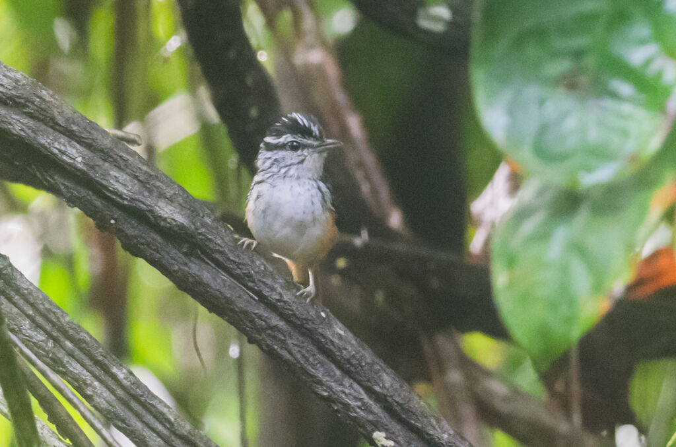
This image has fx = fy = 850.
Input: Measure the spot at 62,228 to the large glossy green leaf at 564,259, straight line. In cm, please. Return JSON.
Output: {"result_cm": 27.9}
Input: Depth of the small perched bird at 293,197 from the viewer? In cm, please. Return JSON.
Output: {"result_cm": 41.8}
Input: Could you check if the large glossy green leaf at 564,259 is closer to the camera than 20 cm? Return JSON.
Output: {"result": false}
Input: i need the depth for the spot at 152,95
In cm, please. Return JSON.
Output: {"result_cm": 49.1}
Input: Find the distance between the small perched bird at 293,197 and the spot at 152,95. In cm, please. Return JSON.
Output: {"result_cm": 12.9}
Input: What's the camera depth reading for the spot at 42,34? In cm, please. Return JSON.
Output: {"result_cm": 45.5}
